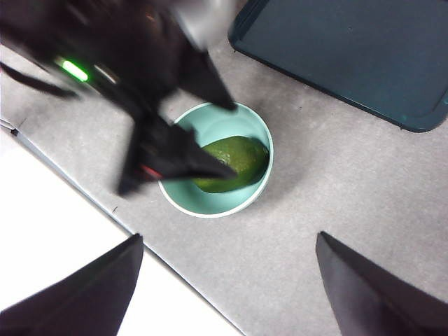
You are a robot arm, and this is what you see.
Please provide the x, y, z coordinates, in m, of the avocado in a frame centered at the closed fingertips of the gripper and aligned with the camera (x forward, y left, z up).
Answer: [0.180, -0.012, 0.039]
